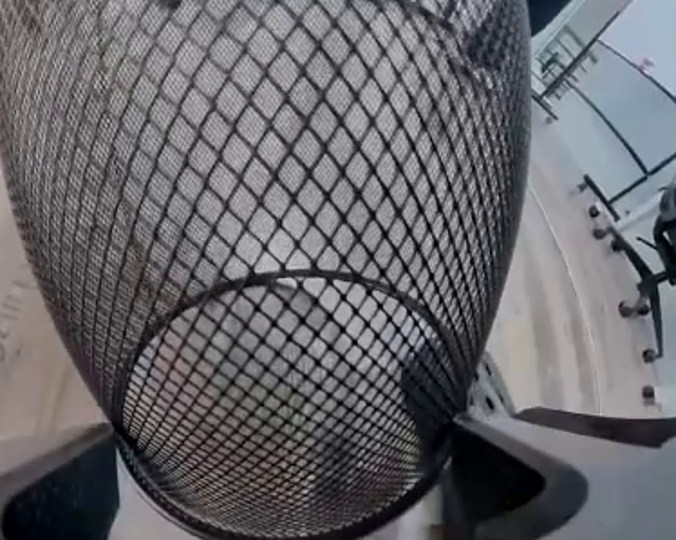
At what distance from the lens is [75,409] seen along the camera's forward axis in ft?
0.473

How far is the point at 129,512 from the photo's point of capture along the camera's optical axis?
0.418 ft

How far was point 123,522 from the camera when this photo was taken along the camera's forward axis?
0.121m

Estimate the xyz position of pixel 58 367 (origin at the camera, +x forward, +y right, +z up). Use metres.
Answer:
(0.150, -0.235, -0.081)

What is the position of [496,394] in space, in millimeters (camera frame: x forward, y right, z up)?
(250, 165, -123)

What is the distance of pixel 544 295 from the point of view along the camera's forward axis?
1.744ft

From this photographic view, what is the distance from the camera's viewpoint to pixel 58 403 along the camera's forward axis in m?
0.138

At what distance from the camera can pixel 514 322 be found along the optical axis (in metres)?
0.435

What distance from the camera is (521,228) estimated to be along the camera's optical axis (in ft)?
2.010

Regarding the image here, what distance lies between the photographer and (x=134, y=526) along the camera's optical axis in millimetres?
123

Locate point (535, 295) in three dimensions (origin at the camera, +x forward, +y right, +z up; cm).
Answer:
(51.1, 40.6, -4.5)

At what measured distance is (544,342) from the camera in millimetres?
460
